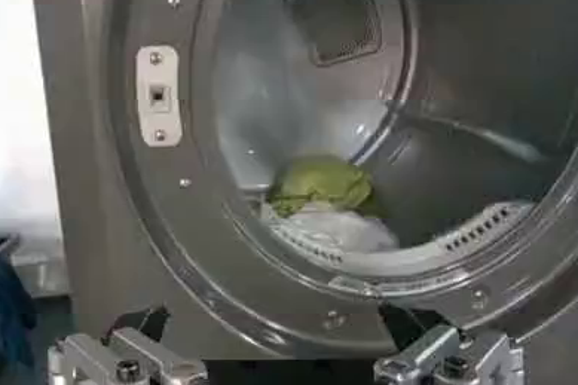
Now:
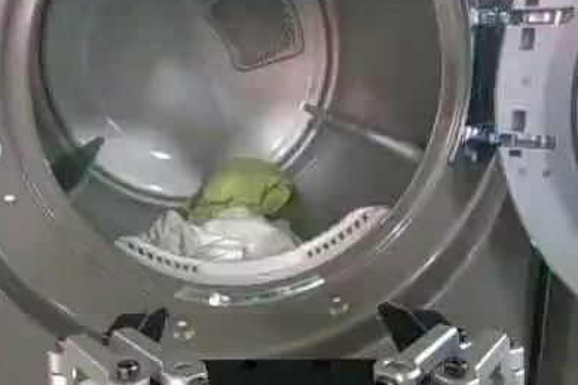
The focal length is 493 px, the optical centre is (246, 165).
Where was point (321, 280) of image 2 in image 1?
[465, 273]
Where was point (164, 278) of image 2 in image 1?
[321, 273]
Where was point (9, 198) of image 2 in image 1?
[184, 182]
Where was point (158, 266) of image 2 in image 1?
[310, 256]
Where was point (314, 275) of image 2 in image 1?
[457, 268]
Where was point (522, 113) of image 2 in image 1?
out of view
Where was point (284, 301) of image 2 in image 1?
[429, 299]
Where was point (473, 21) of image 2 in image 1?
out of view
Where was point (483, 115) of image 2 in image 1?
out of view
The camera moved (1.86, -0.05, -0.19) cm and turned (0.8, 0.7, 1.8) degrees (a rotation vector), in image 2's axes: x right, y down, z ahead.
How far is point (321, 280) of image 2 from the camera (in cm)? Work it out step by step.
Same point in image 1: (465, 273)
Lens distortion: small
Without the rotation = (465, 273) rotated by (-0.8, -0.7, -1.8) degrees = (462, 273)
Parallax in x = 462 − 321 = 141 px
Pixels from centre = 462 − 246 = 216 px
Depth = (focal length × move right − pixels from centre × move ahead) ÷ parallax = (493 × 1.86 − 216 × (-0.19)) ÷ 141 = (916.98 − (-41.04)) ÷ 141 = 958.02 ÷ 141 = 6.8 cm
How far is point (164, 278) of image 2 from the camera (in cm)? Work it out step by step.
Same point in image 1: (321, 273)
Lens distortion: small
Without the rotation = (321, 273) rotated by (-0.8, -0.7, -1.8) degrees = (319, 278)
Parallax in x = 319 − 164 = 155 px
Pixels from centre = 319 − 246 = 73 px
Depth = (focal length × move right − pixels from centre × move ahead) ÷ parallax = (493 × 1.86 − 73 × (-0.19)) ÷ 155 = (916.98 − (-13.87)) ÷ 155 = 930.85 ÷ 155 = 6.0 cm
